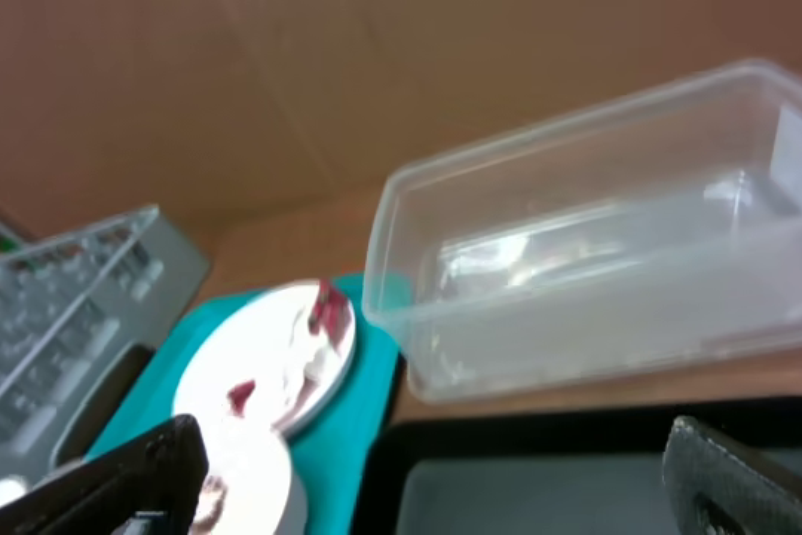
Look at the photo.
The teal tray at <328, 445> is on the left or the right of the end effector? left
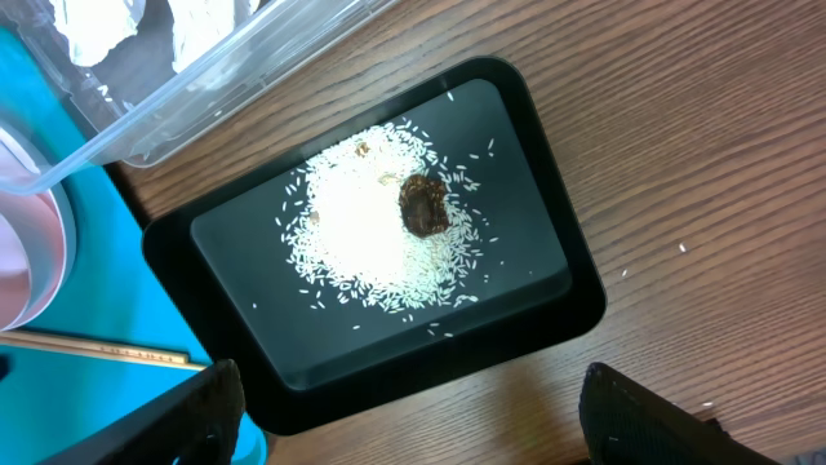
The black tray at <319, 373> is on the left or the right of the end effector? left
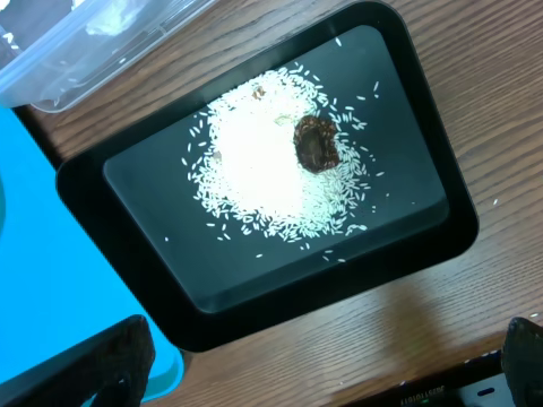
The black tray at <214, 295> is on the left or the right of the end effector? left
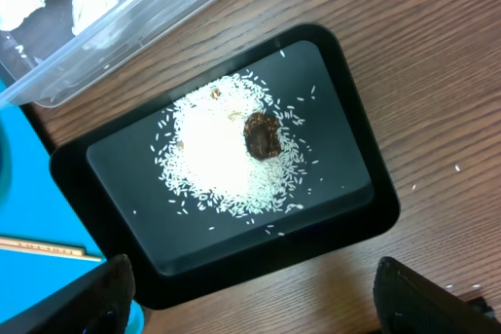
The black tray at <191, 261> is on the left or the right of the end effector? left
